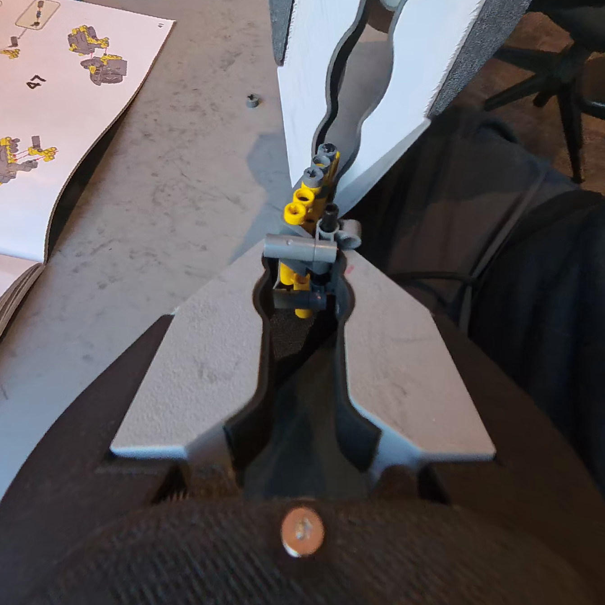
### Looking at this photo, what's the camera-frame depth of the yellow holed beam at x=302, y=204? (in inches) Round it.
5

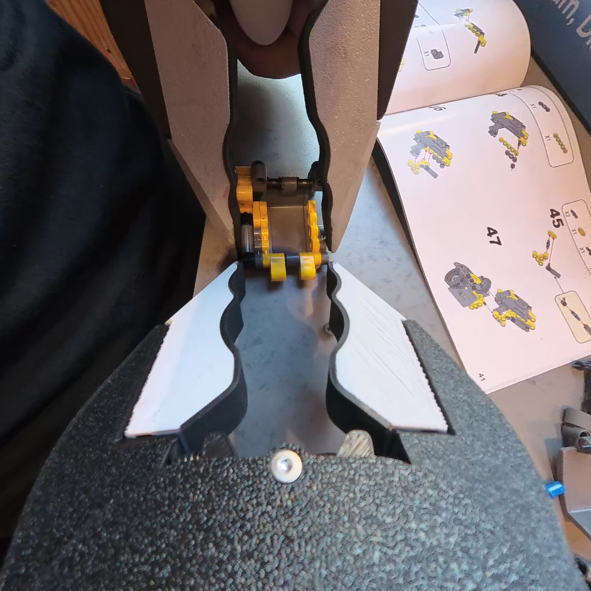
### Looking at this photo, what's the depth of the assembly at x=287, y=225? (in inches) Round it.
6

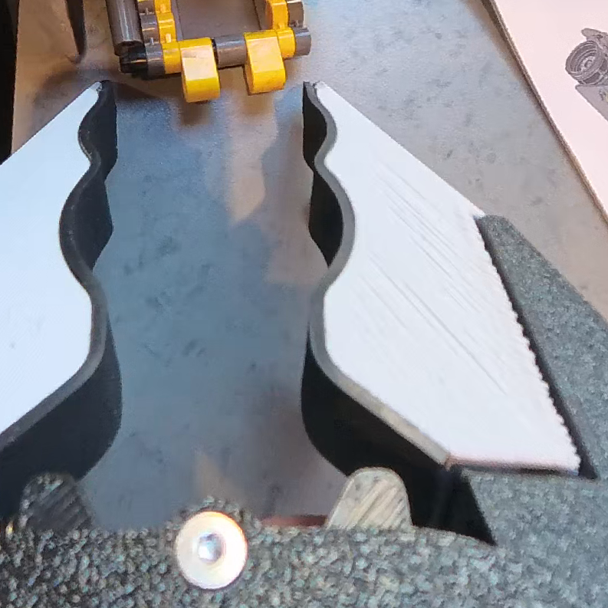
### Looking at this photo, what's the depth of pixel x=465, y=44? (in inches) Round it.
6

